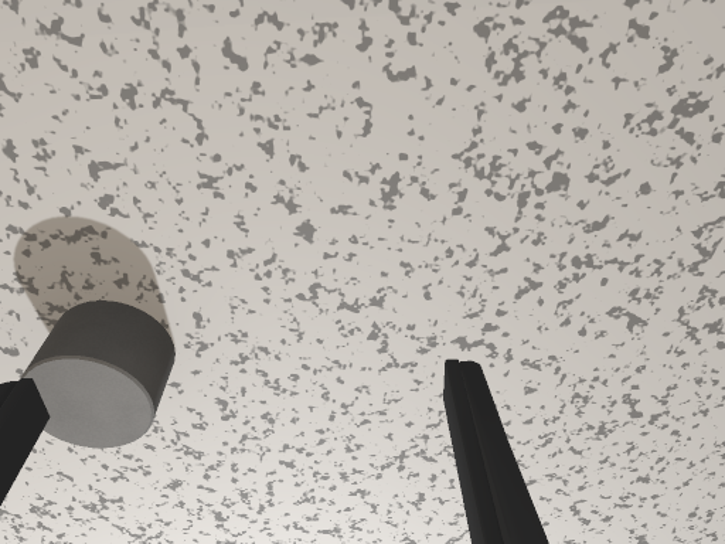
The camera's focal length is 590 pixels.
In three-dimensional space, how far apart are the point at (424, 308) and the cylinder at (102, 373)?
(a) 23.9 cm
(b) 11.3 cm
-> b
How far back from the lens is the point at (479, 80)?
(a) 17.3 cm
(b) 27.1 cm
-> a
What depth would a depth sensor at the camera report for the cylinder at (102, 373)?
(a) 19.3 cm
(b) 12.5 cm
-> a
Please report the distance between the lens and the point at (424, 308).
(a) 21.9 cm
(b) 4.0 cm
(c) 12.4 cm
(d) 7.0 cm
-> a
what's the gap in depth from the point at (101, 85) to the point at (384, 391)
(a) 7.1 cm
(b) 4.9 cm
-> a
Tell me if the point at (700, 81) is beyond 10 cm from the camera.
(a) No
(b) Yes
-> b
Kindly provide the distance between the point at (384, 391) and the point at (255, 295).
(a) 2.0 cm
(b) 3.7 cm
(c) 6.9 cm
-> c
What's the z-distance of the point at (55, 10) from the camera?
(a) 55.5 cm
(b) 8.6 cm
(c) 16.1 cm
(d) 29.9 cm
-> c
